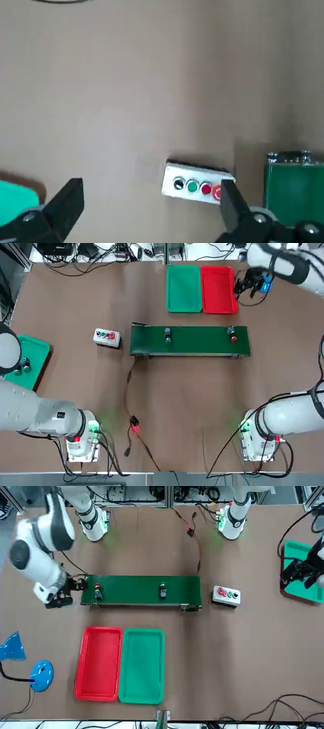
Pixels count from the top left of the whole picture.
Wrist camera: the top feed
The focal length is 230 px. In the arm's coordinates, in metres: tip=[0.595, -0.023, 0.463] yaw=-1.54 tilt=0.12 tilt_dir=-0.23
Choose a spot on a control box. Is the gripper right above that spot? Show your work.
Control box: at (197, 185)
Going straight down, the gripper lands at: (160, 125)
Gap right in the image ≈ 0.088 m
Gap up in the image ≈ -0.137 m
Image right, in the arm's axes = (cos(yaw), sin(yaw)) = (cos(-1.54), sin(-1.54)) = (0.031, -1.000)
Image up, in the arm's axes = (-sin(yaw), cos(yaw)) = (1.000, 0.031)
Move = gap right * image right + gap up * image up = 0.088 * (0.031, -1.000) + (-0.137) * (1.000, 0.031) = (-0.134, -0.092) m
New position = tip + move = (0.595, -0.023) + (-0.134, -0.092) = (0.461, -0.115) m
Length of the move = sqrt((-0.134)^2 + (-0.092)^2) = 0.163 m
Lined up (within 0.02 m)? 0.163 >= 0.02, so no
